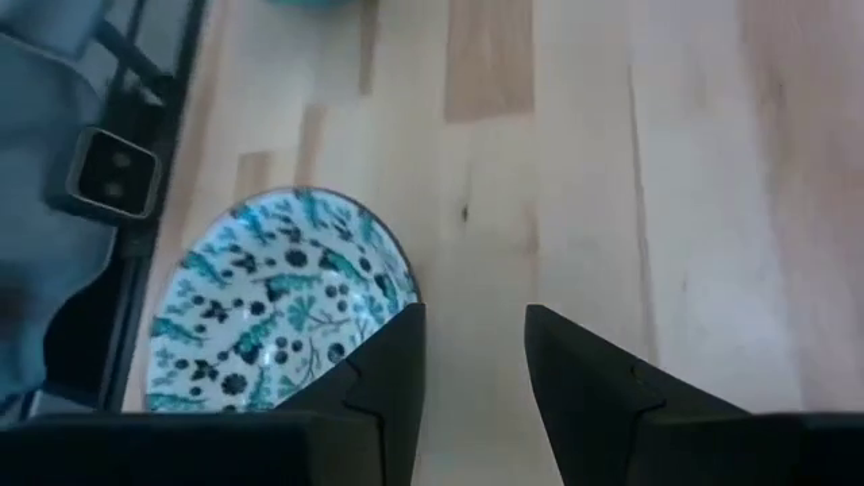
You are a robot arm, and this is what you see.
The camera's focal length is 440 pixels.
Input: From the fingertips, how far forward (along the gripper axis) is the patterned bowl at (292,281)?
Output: Approx. 9.2 centimetres.
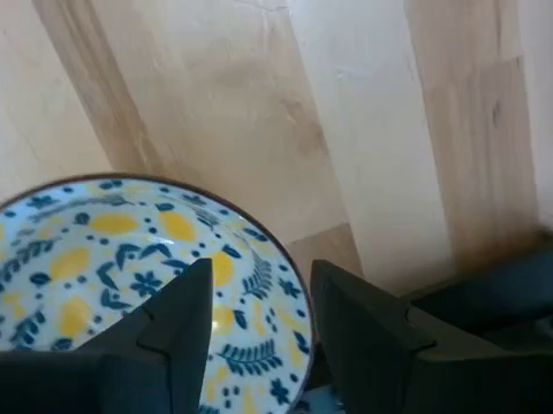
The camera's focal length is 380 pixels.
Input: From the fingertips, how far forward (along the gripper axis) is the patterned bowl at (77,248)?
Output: Approx. 3.4 centimetres.
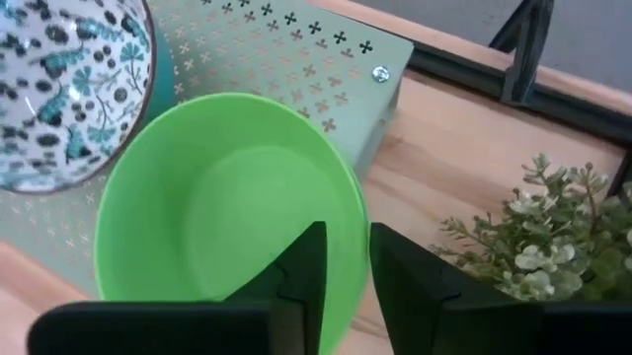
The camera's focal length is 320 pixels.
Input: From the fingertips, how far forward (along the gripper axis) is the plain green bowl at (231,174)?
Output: Approx. 5.1 centimetres.
